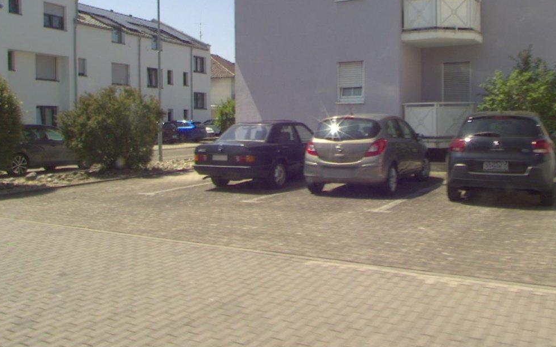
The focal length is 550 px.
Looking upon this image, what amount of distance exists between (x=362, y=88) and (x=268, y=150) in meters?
5.56

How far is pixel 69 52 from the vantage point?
32917 mm

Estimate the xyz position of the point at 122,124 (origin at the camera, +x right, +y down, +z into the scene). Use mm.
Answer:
(-4169, -1273, 14932)

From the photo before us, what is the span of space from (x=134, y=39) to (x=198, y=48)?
8076 mm

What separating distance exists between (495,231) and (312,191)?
4141 mm

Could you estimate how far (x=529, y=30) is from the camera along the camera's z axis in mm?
14954

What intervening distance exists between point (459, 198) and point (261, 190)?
13.1 ft

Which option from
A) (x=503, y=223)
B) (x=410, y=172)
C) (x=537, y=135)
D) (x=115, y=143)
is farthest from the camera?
(x=115, y=143)

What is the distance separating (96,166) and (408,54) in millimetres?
9119

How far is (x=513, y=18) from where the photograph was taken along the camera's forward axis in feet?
49.6

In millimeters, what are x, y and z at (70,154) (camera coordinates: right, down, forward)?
(-6464, -586, 17431)

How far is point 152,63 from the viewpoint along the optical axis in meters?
39.9

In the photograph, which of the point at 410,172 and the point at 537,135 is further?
the point at 410,172

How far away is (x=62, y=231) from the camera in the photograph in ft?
24.8

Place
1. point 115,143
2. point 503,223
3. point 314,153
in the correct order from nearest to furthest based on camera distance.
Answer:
point 503,223 → point 314,153 → point 115,143

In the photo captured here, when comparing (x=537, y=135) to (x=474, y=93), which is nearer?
(x=537, y=135)

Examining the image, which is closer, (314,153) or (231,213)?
(231,213)

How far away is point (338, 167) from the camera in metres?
10.1

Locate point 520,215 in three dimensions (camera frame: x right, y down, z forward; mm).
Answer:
(3607, 596, 8234)

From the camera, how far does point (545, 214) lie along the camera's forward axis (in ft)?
27.4

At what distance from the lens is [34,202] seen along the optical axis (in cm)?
1021

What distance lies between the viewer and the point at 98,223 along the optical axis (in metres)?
8.12

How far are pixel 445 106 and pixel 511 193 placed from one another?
6437 millimetres
